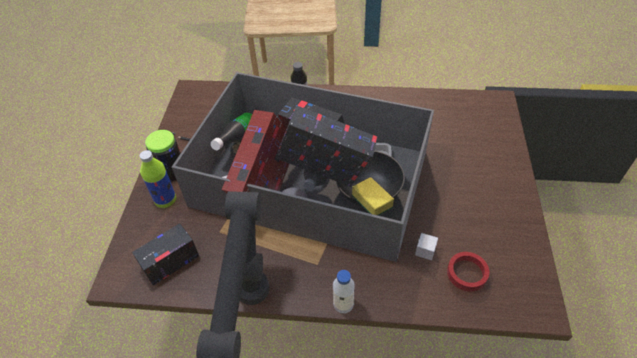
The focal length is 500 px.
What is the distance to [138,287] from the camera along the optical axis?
1252 mm

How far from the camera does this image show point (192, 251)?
1272mm

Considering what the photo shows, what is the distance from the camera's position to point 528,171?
1449 millimetres

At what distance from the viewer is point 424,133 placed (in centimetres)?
145.0

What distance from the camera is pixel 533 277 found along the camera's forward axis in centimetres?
123.3

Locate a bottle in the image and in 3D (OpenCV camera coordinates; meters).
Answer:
(343,292), at (0.056, 0.252, 1.112)

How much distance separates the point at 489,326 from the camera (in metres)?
1.16

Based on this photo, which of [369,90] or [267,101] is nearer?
[267,101]

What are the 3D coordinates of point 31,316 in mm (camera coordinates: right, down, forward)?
(-1115, 535, 1942)

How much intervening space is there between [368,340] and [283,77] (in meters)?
1.58

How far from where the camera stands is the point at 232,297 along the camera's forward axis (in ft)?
3.17

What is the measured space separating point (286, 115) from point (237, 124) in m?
0.20

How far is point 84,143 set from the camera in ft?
8.33

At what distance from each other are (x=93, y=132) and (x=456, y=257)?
206.7cm

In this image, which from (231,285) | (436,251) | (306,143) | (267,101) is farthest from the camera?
(267,101)

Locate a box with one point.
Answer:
[259, 155]

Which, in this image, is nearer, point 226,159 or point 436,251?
point 436,251

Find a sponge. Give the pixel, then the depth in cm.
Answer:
(372,197), 126.7 cm

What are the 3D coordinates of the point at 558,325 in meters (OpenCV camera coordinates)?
(0.553, 0.338, 1.152)

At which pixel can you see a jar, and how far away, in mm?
(164, 150), 1372 mm

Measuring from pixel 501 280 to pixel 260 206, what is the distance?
62.1 centimetres
